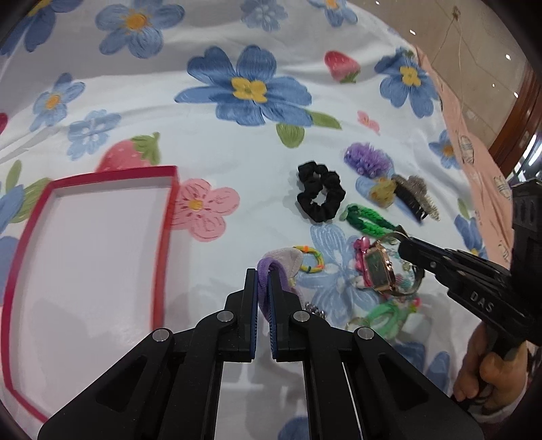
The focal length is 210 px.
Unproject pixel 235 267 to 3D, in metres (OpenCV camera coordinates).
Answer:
(-0.023, 0.040, 0.183)

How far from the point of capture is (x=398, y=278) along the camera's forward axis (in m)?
0.203

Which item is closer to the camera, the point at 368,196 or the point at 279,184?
the point at 279,184

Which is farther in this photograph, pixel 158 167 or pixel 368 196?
pixel 368 196

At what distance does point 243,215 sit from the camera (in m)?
0.216

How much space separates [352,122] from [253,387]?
514 millimetres

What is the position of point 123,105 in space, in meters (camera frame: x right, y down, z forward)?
(-0.245, -0.208, 0.267)

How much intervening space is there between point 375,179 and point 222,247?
0.917ft

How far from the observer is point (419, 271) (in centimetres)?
15.0

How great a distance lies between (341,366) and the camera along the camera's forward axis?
0.152ft

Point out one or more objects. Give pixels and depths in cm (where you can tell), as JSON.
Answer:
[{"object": "silver chain", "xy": [314, 310]}, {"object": "rainbow ring", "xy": [310, 259]}, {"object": "red-rimmed box", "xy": [162, 237], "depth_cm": 15.9}, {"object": "purple hair tie", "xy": [264, 268]}]

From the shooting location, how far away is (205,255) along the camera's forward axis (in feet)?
0.604

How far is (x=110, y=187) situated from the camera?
207mm

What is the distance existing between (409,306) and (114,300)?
301 mm

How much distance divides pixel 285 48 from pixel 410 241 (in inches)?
19.11

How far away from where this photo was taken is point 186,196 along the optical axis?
21.9 centimetres

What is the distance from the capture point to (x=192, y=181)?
0.761 feet

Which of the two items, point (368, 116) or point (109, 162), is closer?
point (109, 162)
